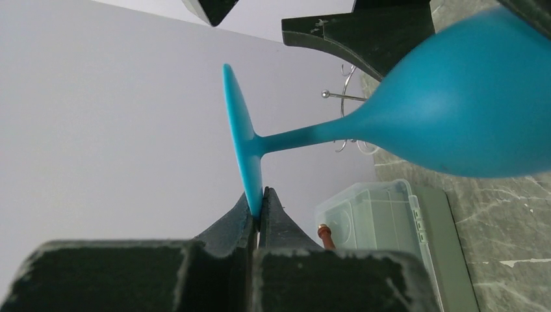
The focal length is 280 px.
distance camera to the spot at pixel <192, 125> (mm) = 689
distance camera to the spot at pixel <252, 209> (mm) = 103
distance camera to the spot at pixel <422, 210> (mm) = 492
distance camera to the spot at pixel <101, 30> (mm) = 710
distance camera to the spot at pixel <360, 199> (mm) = 502
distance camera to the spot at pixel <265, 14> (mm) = 775
